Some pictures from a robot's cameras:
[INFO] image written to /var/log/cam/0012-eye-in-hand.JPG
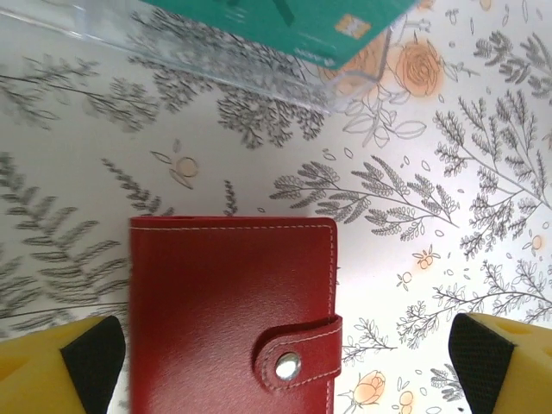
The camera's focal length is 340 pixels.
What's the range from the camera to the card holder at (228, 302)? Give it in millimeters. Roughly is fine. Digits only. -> 113
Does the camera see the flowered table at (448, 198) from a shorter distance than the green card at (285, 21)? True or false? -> False
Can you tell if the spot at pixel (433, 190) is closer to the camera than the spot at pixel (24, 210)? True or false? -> False
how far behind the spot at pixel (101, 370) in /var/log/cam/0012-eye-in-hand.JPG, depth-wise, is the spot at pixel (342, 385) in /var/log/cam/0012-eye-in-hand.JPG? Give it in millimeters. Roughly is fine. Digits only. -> 72
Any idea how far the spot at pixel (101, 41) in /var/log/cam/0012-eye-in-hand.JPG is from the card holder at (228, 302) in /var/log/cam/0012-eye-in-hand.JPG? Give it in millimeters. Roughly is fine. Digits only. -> 98
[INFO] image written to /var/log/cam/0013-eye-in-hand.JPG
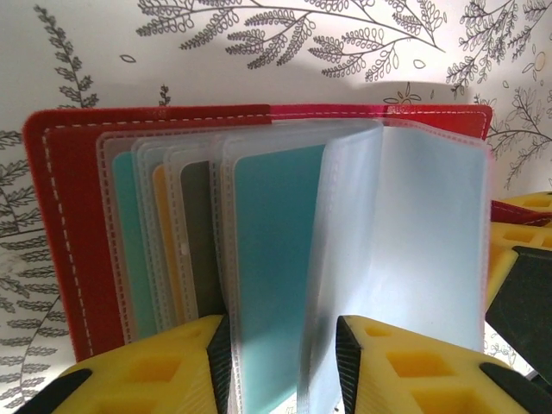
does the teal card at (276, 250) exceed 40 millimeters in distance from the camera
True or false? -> True
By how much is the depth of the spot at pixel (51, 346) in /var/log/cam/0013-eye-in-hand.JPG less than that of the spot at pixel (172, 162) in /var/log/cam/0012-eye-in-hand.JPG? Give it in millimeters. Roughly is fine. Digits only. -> 34
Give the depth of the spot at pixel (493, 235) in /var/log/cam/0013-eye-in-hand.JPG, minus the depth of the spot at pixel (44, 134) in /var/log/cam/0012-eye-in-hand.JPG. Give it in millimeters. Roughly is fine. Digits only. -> 28
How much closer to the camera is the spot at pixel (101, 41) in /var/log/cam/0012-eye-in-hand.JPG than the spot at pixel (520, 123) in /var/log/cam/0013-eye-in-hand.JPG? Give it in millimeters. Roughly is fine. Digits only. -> 58
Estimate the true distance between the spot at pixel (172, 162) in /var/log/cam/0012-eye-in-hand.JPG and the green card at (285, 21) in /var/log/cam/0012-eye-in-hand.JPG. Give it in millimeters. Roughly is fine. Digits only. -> 65
